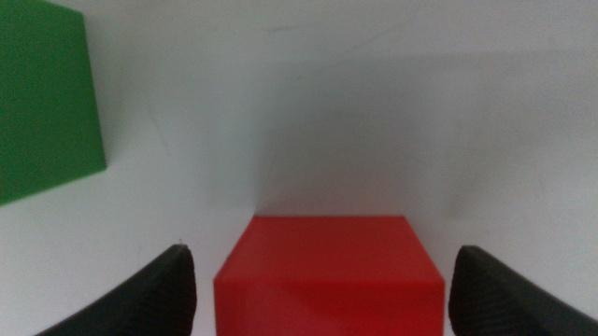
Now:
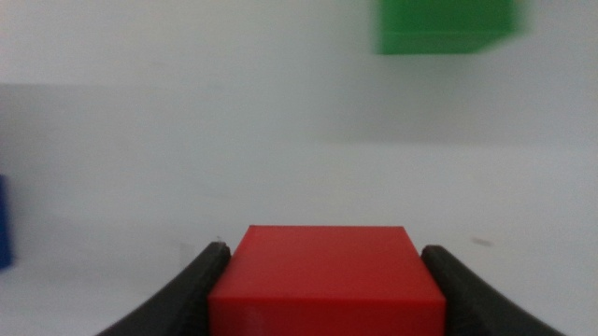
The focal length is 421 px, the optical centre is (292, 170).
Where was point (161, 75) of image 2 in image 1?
out of view
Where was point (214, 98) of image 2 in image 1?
out of view
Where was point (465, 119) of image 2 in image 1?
[121, 266]
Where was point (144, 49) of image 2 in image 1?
out of view
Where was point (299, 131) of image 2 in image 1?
out of view
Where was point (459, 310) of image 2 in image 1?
on the gripper
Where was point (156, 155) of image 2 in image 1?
out of view
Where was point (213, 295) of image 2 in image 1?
on the gripper
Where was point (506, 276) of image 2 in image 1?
out of view
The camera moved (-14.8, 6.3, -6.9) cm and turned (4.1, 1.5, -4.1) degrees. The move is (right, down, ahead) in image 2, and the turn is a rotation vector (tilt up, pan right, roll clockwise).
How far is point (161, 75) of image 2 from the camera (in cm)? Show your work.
In image 1: out of view, so can't triangulate
Depth ≈ 21.1 cm
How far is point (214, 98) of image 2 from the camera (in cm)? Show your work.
In image 1: out of view, so can't triangulate
Depth ≈ 21.1 cm
